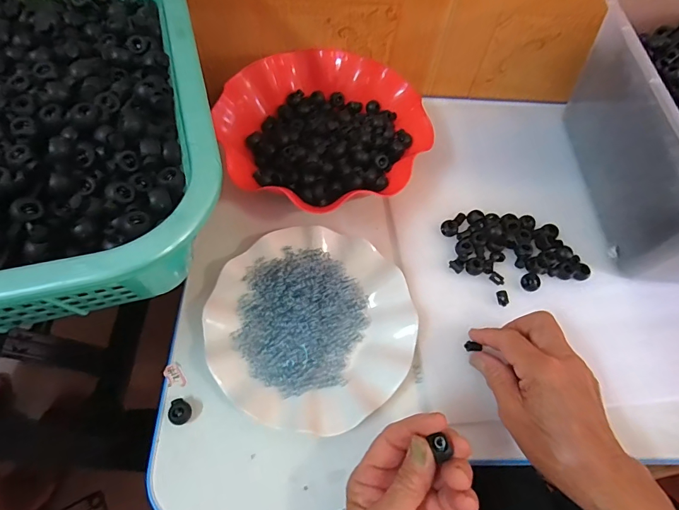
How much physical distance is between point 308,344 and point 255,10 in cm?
37.1

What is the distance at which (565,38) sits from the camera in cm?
48.3

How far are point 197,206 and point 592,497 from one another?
0.984ft

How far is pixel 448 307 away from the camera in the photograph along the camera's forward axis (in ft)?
1.26

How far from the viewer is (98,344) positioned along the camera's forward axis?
18.39 inches

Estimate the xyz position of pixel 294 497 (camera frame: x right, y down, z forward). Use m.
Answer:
(-0.035, 0.186, 0.309)

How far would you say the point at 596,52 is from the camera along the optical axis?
44.5cm

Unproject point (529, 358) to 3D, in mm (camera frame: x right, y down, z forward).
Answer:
(140, 76, 295)

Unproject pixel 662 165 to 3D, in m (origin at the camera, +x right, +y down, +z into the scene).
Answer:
(0.280, -0.078, 0.349)

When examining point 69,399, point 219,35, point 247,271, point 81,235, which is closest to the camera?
point 81,235

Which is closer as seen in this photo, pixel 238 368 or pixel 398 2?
pixel 238 368

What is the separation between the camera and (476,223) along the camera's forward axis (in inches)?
16.86

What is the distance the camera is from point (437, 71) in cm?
51.9

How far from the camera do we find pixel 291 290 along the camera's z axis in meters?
0.37

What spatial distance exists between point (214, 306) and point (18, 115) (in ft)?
0.64

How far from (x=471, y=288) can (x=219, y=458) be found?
0.27 meters

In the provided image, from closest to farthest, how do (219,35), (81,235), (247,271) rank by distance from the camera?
1. (81,235)
2. (247,271)
3. (219,35)

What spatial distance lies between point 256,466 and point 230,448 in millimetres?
26

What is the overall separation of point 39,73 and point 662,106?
1.582 feet

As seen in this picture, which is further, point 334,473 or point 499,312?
point 499,312

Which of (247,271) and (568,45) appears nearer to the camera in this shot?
(247,271)

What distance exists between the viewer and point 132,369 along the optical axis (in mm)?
494

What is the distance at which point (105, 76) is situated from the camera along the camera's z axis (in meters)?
0.30
